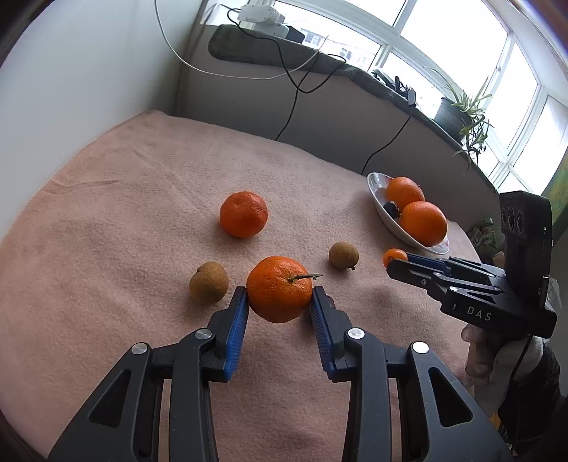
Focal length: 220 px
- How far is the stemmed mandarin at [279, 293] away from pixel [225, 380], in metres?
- 0.050 metres
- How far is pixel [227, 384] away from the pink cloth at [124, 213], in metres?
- 0.161 metres
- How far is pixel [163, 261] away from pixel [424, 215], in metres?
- 0.305 metres
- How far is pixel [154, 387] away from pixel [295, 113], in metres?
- 0.512 metres
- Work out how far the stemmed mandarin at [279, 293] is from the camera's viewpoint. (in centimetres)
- 10.3 centimetres
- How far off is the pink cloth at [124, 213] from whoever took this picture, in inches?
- 6.2 inches
